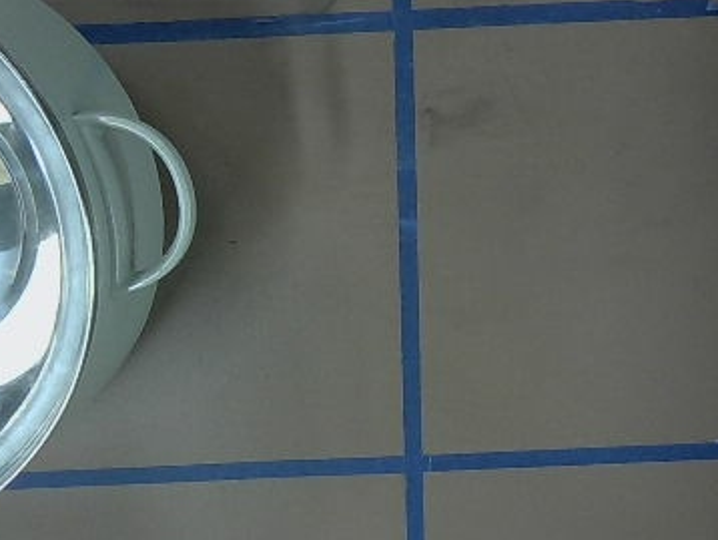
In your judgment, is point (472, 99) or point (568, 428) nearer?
point (472, 99)

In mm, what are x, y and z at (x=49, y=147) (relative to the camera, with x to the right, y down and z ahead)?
(-115, -46, 344)

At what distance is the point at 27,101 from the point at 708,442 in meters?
0.389

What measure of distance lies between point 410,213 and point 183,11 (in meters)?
0.153

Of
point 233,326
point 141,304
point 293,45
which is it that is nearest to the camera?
point 141,304

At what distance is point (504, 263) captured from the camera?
19.17 inches

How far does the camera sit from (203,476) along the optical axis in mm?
515

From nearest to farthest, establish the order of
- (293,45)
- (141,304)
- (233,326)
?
1. (141,304)
2. (293,45)
3. (233,326)

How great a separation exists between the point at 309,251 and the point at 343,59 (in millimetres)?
101

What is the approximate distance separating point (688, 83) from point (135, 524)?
38.0 centimetres

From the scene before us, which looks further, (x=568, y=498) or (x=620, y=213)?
(x=568, y=498)

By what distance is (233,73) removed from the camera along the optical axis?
0.466 meters

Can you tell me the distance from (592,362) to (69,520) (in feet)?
0.991

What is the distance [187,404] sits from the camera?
0.505 meters

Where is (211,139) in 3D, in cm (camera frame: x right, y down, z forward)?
(-7.5, -6.7, 47.3)

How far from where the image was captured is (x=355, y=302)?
0.492 m

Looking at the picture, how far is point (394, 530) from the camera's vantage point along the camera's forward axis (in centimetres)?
52.1

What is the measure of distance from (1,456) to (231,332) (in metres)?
0.151

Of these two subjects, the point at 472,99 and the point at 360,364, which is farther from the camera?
the point at 360,364

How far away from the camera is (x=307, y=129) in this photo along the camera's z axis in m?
0.472

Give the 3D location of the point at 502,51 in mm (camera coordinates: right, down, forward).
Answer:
(72, -110, 462)

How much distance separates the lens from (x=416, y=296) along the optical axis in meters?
0.491

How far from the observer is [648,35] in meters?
0.460
